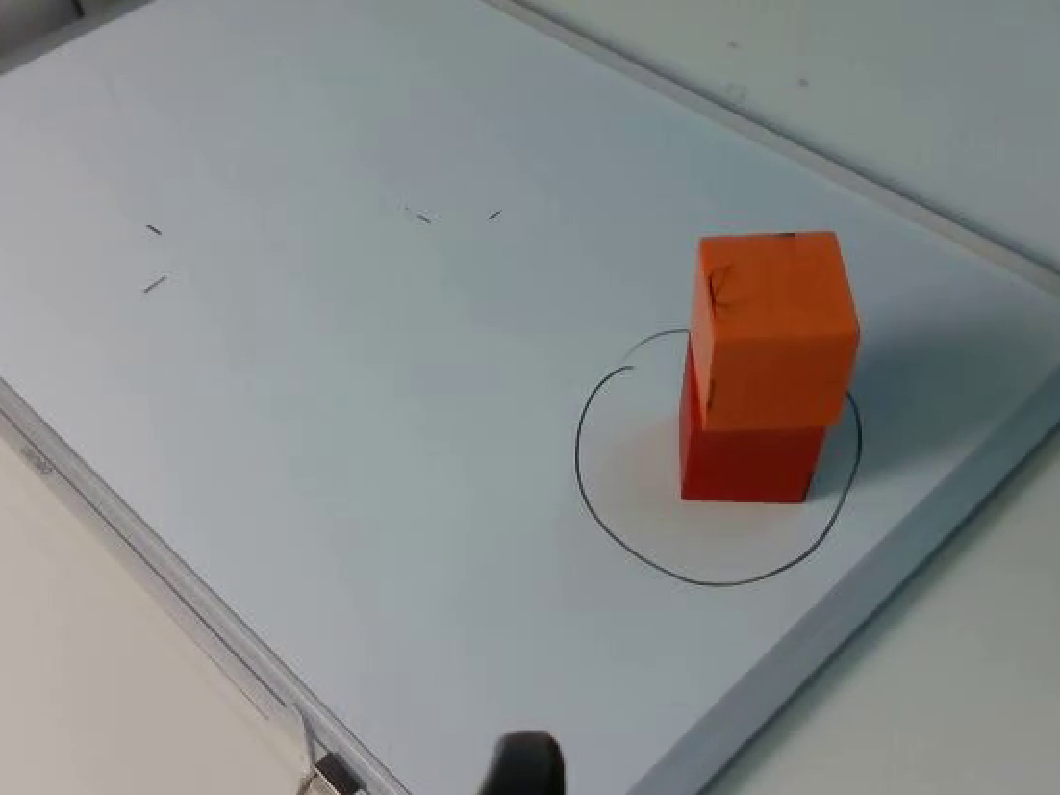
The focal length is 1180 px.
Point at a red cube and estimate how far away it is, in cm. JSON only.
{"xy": [751, 461], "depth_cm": 45.9}
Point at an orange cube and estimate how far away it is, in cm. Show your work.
Location: (774, 322)
Edge pixels: (771, 234), (777, 427)
Span in the image = sqrt((777 - 771)**2 + (427 - 234)**2) = 193 px
True span ~ 7.0 cm
Depth = focal length * true span / span in the image = 1180 * 7.0 / 193 = 42.8 cm
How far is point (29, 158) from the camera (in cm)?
65.3
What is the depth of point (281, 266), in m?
0.586
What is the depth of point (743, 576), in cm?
46.1
